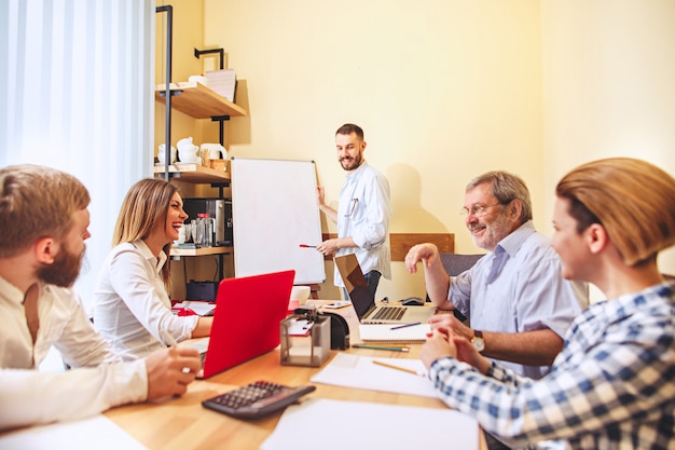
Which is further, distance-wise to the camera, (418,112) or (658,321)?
(418,112)

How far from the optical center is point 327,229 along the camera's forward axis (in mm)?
3570

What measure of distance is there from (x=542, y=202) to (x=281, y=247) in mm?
1917

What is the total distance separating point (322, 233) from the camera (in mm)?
3576

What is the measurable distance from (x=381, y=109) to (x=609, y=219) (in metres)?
2.86

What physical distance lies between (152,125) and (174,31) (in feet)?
3.34

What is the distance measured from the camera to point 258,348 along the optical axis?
4.07 ft

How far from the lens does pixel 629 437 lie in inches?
26.1

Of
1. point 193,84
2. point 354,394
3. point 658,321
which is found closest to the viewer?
point 658,321

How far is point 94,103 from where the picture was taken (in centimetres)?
236

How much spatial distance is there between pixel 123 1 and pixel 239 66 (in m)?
1.25

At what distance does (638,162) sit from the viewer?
740 mm

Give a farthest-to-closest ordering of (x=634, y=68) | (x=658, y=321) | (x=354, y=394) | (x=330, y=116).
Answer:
(x=330, y=116) > (x=634, y=68) > (x=354, y=394) > (x=658, y=321)

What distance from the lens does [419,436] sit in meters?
0.76

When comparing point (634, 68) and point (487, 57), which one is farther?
point (487, 57)

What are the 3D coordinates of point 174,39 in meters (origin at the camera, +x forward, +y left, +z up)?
(3.40, 1.24, 1.41)

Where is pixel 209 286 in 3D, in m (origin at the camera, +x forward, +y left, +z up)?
(3.14, 0.90, -0.43)

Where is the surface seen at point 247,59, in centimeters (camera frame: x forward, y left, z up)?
(374, 76, 138)

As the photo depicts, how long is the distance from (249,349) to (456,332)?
0.56m

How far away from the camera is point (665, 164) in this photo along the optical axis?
1.48 m

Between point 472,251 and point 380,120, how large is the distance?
122 cm

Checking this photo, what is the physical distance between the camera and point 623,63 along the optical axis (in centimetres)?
182

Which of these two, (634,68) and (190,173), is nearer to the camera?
(634,68)
